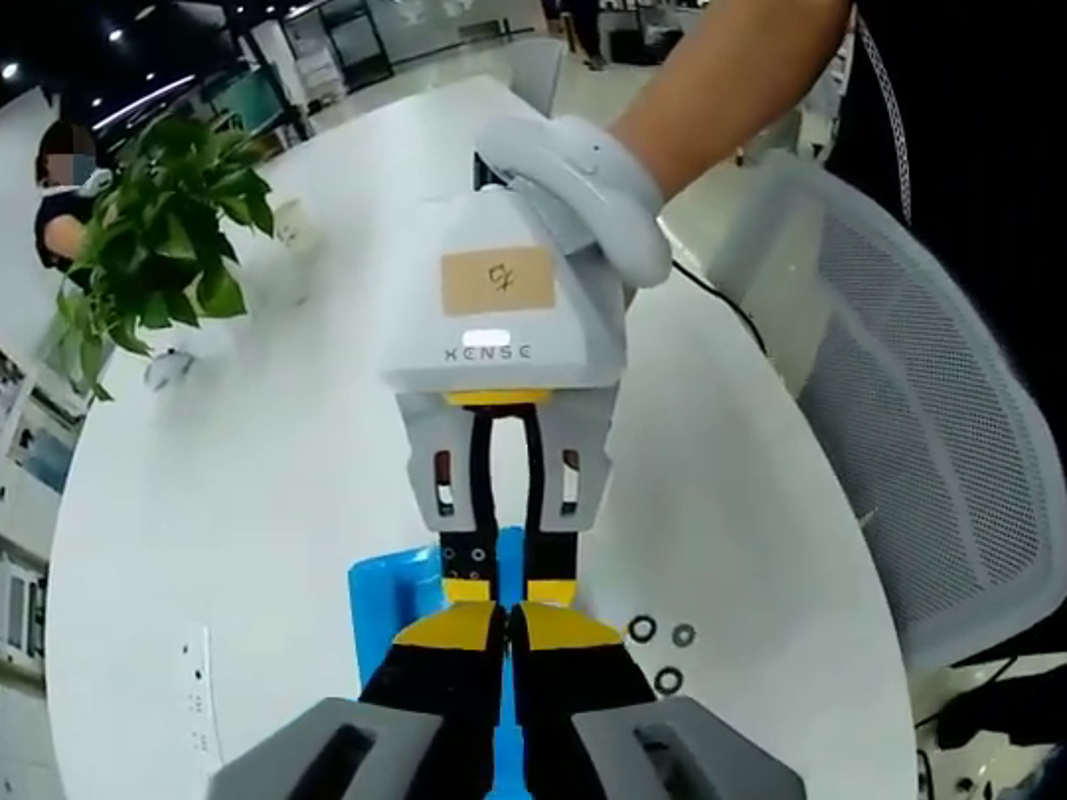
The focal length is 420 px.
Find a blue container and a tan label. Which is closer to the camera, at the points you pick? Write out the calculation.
Blue container: pixel (398, 589), depth ≈ 27.7 cm
Tan label: pixel (492, 279), depth ≈ 9.0 cm
Depths: 9.0 < 27.7
Answer: tan label
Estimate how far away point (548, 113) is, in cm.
77.1
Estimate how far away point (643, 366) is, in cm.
34.3
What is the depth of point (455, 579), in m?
0.167
